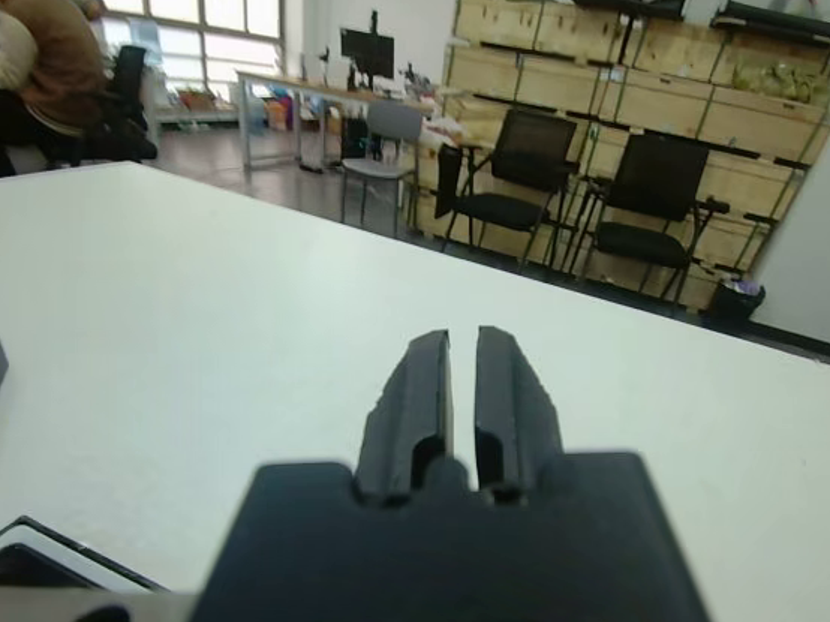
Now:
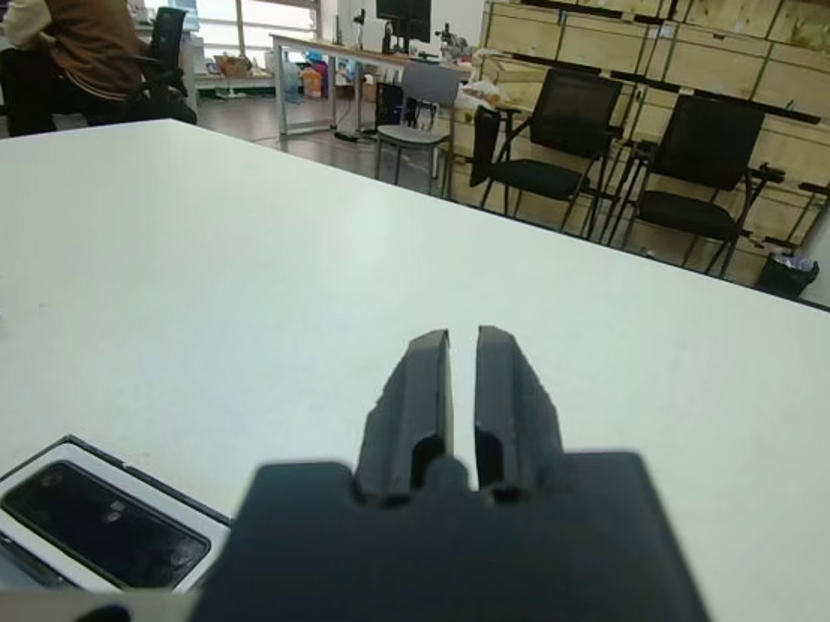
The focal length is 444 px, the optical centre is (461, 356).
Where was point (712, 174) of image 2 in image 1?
[663, 206]
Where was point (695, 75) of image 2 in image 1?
[645, 115]
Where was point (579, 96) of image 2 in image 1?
[537, 134]
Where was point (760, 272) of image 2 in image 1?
[711, 296]
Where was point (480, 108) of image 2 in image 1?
[443, 145]
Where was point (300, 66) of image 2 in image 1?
[265, 100]
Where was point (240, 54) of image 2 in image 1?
[203, 88]
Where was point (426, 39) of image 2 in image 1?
[389, 77]
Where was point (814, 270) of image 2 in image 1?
[761, 294]
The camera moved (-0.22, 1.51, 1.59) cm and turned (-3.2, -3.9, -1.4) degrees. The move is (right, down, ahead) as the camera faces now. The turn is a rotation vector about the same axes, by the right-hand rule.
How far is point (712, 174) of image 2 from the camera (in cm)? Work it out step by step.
Same point in image 1: (663, 206)
Lens distortion: small
Corrected for the turn = (663, 206) rotated by (3.2, 3.9, 1.4) degrees = (710, 178)
Parallax in y = 178 − 174 = 4 px, too small to triangulate
Depth by eye ≈ 224.3 cm
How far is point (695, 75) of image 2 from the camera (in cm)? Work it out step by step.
Same point in image 1: (645, 115)
Lens distortion: small
Corrected for the turn = (645, 115) rotated by (3.2, 3.9, 1.4) degrees = (695, 79)
Parallax in y = 79 − 75 = 4 px, too small to triangulate
Depth by eye ≈ 226.1 cm
